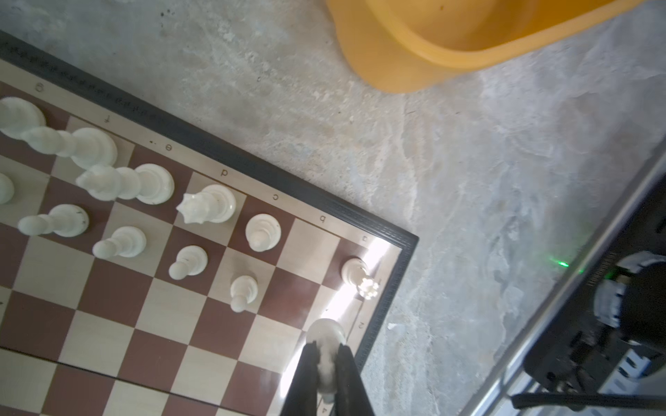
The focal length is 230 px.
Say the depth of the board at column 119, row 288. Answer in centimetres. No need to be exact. 13
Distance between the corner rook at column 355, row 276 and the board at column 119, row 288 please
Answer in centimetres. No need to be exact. 14
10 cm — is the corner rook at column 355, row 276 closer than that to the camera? No.
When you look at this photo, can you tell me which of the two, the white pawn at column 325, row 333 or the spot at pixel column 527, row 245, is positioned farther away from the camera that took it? spot at pixel column 527, row 245
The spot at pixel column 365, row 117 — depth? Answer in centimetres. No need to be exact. 16
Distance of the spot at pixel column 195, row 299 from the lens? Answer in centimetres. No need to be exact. 14
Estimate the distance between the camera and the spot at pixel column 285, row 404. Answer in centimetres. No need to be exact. 6
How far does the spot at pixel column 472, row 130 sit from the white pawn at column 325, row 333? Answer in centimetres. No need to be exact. 17
